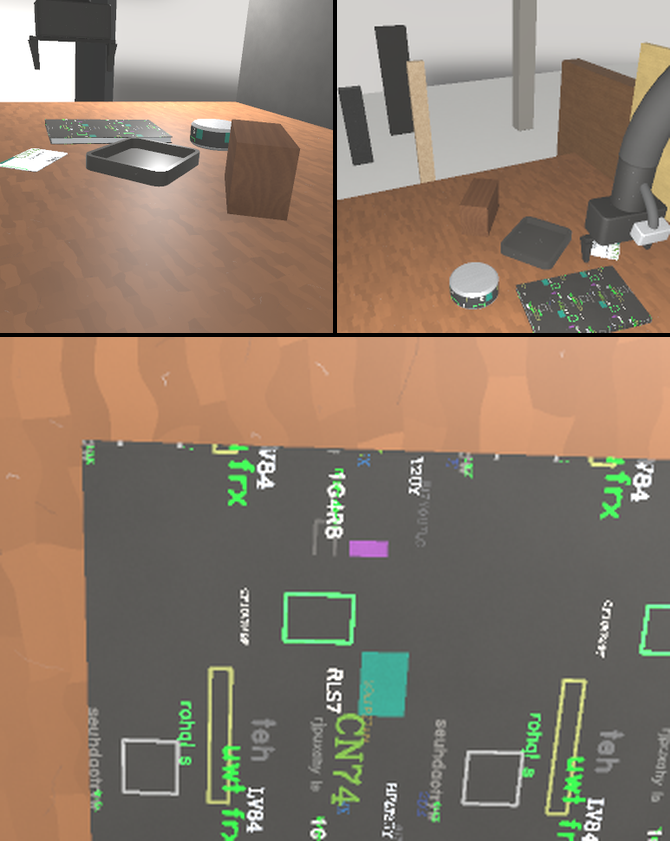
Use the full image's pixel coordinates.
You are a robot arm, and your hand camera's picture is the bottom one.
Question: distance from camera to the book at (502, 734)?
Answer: about 17.5 cm

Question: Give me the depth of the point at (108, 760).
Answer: about 16.9 cm

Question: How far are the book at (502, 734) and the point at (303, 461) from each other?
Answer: about 7.1 cm

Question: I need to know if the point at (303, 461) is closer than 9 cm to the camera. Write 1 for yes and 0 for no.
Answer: 0

